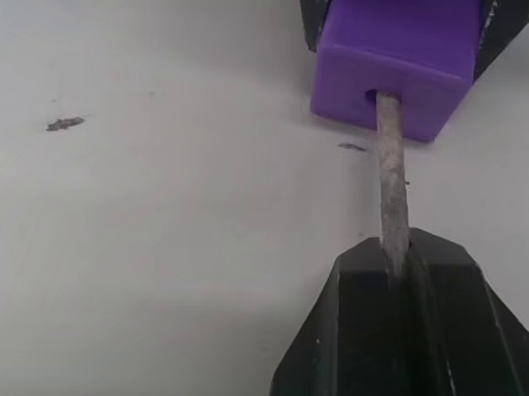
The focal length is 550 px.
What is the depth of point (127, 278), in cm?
10.4
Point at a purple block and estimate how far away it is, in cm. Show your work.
Position in the image: (403, 28)
Endpoints: (327, 17), (475, 57)
Apparent span = sqrt((475 - 327)^2 + (57 - 17)^2) = 153 px
True span ≈ 2.9 cm
Depth = focal length * true span / apparent span = 550 * 2.9 / 153 = 10.4 cm
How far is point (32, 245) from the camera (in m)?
0.10
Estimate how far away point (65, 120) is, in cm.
11.8
